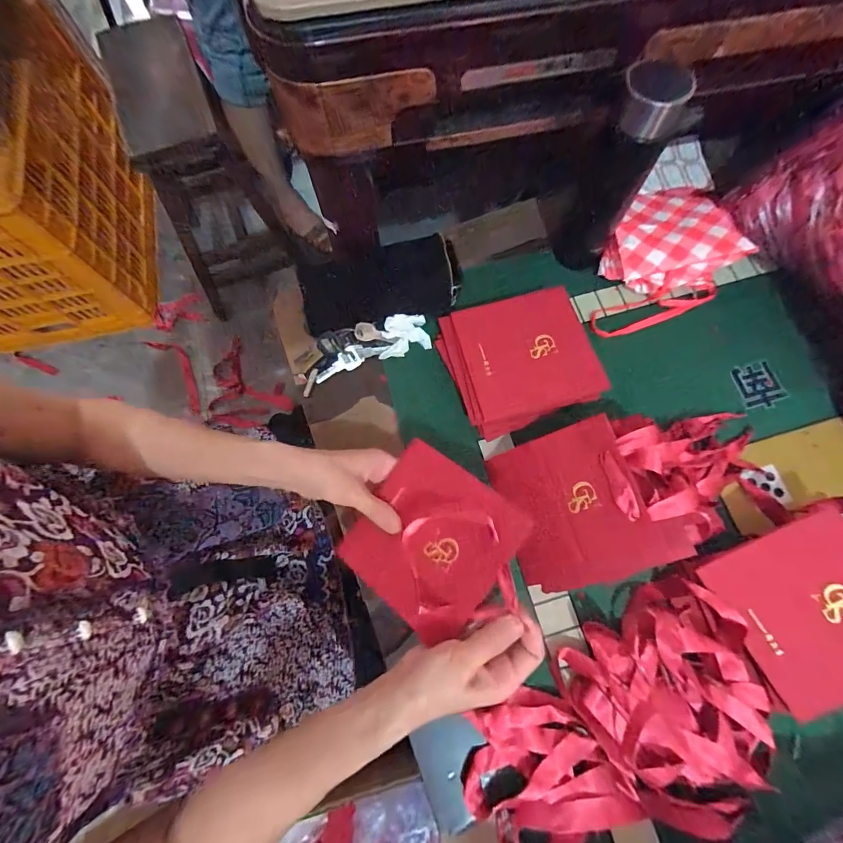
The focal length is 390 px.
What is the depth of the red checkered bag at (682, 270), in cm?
49.8
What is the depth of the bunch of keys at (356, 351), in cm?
49.4
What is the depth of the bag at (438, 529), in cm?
36.0
